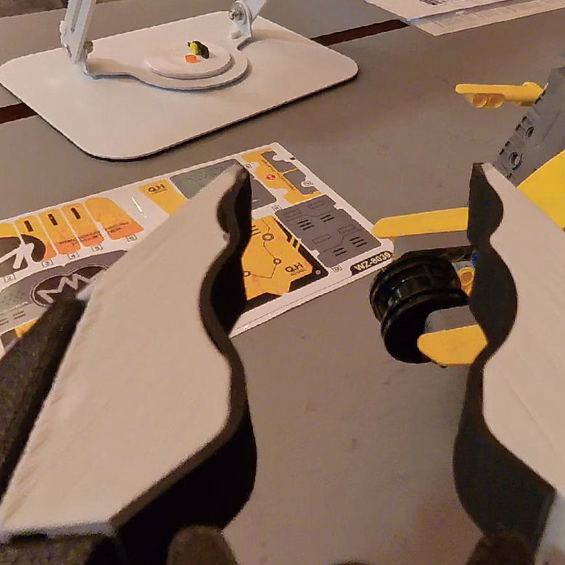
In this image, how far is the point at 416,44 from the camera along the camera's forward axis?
0.494 metres

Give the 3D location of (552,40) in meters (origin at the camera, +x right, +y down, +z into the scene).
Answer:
(0.264, -0.237, 0.513)

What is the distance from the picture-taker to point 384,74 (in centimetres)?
44.8

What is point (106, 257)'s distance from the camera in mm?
294

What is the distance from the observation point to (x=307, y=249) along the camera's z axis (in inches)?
11.74

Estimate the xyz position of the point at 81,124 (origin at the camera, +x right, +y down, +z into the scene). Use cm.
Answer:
(-12.0, -10.2, 37.6)

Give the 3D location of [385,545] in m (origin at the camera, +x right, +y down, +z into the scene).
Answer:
(0.036, 0.083, 0.195)

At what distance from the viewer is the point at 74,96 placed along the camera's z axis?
0.401 metres

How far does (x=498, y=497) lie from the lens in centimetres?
7.1

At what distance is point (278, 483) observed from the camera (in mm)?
211

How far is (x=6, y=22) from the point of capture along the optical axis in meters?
0.497

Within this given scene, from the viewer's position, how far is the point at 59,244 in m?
0.301
